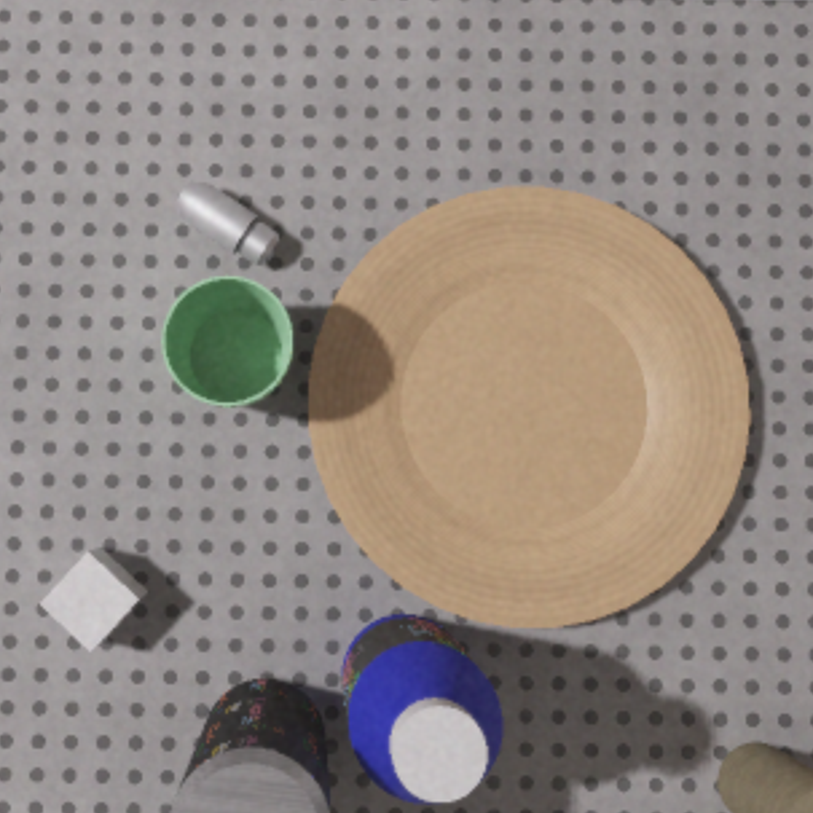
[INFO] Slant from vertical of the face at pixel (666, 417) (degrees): 67 deg
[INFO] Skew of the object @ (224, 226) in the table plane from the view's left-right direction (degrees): 34 deg
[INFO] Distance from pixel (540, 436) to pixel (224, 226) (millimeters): 167 millimetres
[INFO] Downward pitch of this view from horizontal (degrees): 84 deg
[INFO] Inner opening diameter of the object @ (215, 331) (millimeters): 49 millimetres
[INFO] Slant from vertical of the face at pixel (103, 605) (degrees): 89 deg
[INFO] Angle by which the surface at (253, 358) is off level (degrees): 0 deg
